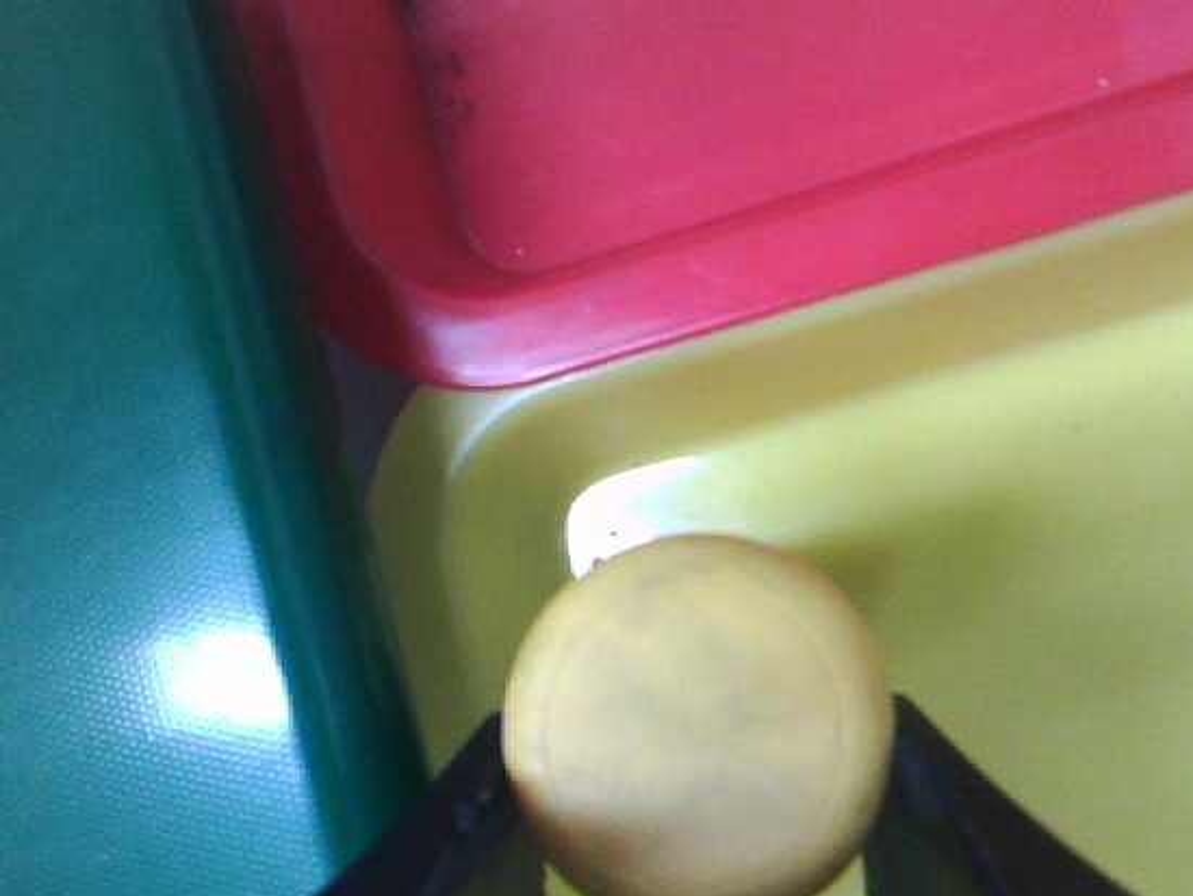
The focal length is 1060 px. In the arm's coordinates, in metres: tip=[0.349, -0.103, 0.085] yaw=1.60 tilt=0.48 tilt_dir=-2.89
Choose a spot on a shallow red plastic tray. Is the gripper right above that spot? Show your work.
Shallow red plastic tray: at (543, 189)
Going straight down, the gripper lands at: (715, 788)
Gap right in the image ≈ -0.036 m
Gap up in the image ≈ 0.097 m
Image right, in the arm's axes = (cos(yaw), sin(yaw)) = (cos(1.60), sin(1.60)) = (-0.029, 1.000)
Image up, in the arm's axes = (-sin(yaw), cos(yaw)) = (-1.000, -0.029)
Move = gap right × image right + gap up × image up = -0.036 × (-0.029, 1.000) + 0.097 × (-1.000, -0.029) = (-0.096, -0.039) m
New position = tip + move = (0.349, -0.103) + (-0.096, -0.039) = (0.253, -0.142) m
Length of the move = √((-0.096)² + (-0.039)²) = 0.104 m
Lined up (within 0.02 m)? 0.104 ≥ 0.02, so no
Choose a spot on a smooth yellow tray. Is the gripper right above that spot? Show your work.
Smooth yellow tray: at (1081, 456)
Going straight down, the gripper lands at: (715, 788)
Gap right in the image ≈ 0.057 m
Gap up in the image ≈ 0.044 m
Image right, in the arm's axes = (cos(yaw), sin(yaw)) = (cos(1.60), sin(1.60)) = (-0.029, 1.000)
Image up, in the arm's axes = (-sin(yaw), cos(yaw)) = (-1.000, -0.029)
Move = gap right × image right + gap up × image up = 0.057 × (-0.029, 1.000) + 0.044 × (-1.000, -0.029) = (-0.046, 0.056) m
New position = tip + move = (0.349, -0.103) + (-0.046, 0.056) = (0.303, -0.047) m
Length of the move = √((-0.046)² + 0.056²) = 0.072 m
Lined up (within 0.02 m)? 0.072 ≥ 0.02, so no
